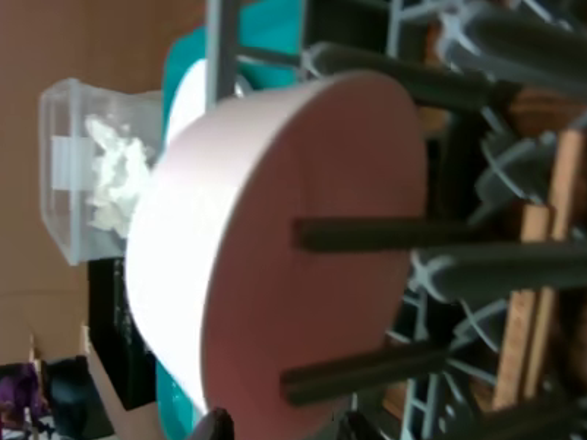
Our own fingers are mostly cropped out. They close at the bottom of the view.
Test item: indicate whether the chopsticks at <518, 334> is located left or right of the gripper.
Right.
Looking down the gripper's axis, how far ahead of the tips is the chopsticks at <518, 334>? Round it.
0.06 meters.
